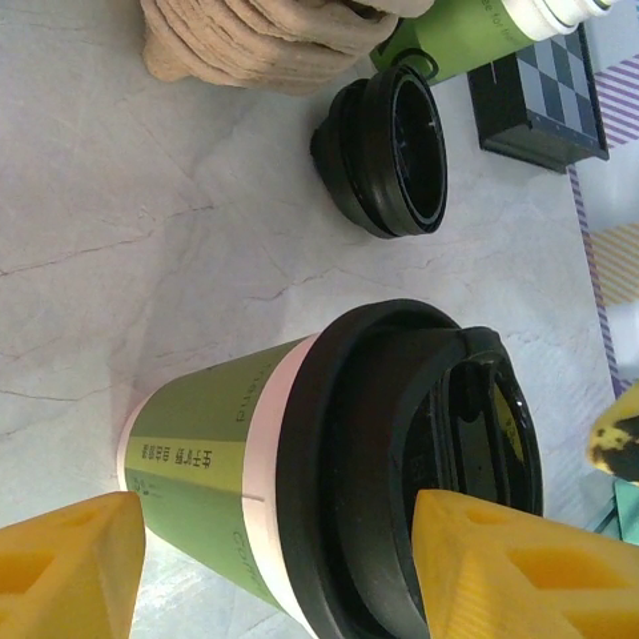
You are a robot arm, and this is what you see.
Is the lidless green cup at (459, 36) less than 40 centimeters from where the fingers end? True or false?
True.
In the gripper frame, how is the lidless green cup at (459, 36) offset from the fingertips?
Right: 10.2 centimeters, then up: 8.8 centimeters, then forward: 25.5 centimeters.
